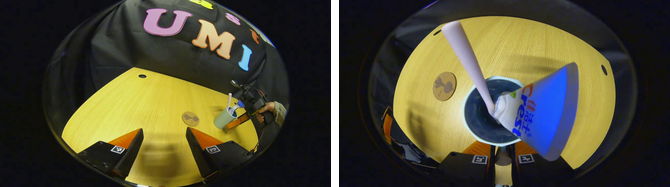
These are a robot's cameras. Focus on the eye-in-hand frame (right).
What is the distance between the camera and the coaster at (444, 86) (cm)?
Roughly 19.8 centimetres from the viewpoint.
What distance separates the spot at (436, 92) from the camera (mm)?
196 millimetres.
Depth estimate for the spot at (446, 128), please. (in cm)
17.9 centimetres or so.
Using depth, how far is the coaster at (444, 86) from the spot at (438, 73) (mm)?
About 63 millimetres apart.
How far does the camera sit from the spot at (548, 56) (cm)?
Maybe 20.1 centimetres.
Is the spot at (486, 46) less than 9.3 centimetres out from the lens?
nope
